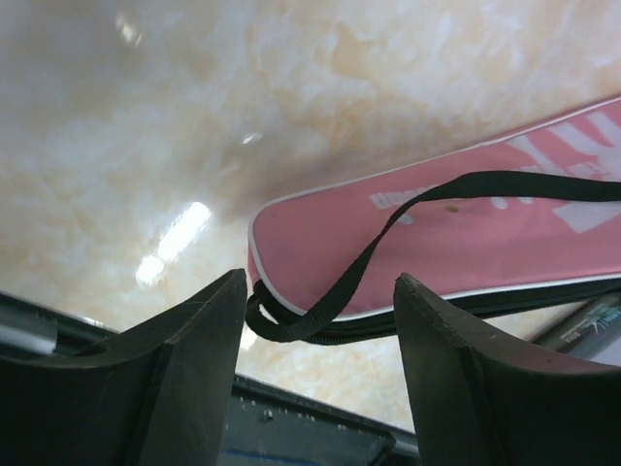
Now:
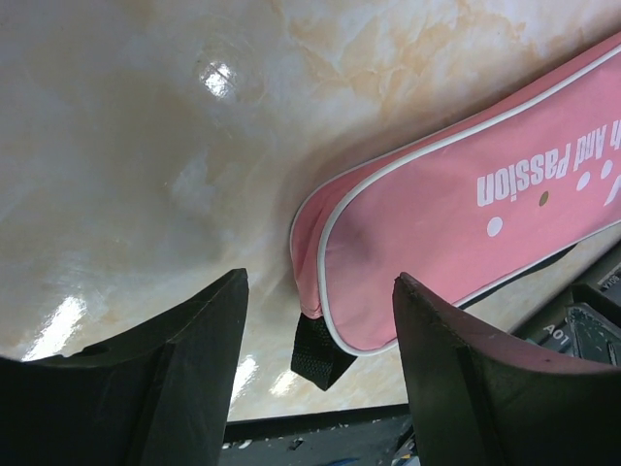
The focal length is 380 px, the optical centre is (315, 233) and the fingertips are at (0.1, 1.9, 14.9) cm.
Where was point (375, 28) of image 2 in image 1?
[322, 96]
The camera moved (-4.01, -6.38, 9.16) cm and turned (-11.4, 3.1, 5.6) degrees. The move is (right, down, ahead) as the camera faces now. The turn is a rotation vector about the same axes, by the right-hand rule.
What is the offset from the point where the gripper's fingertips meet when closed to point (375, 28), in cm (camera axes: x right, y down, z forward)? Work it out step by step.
In image 1: (322, 96)
Lens distortion: small
With the camera's turn undone = (322, 96) rotated by (11.4, -3.1, -5.6) degrees = (282, 3)
Parallax in x = 282 - 375 = -93 px
Pixels from centre = 282 - 315 = -33 px
Depth = (focal length × move right - pixels from centre × move ahead) / parallax = (380 × (-4.01) - (-33) × 9.16) / (-93) = (-1523.8 - (-302.28)) / (-93) = -1221.52 / (-93) = 13.1 cm
Right of the camera = (x - centre x) × depth / focal length = (375 - 315) × 13.1 / 380 = 2.1 cm
Down from the camera = (y - centre y) × depth / focal length = (28 - 233) × 13.1 / 380 = -7.1 cm
Offset = (right, down, depth) - fingertips = (2.1, -7.1, 13.1) - (0.1, 1.9, 14.9) = (2.0, -9.0, -1.8) cm
Between the fingers? no
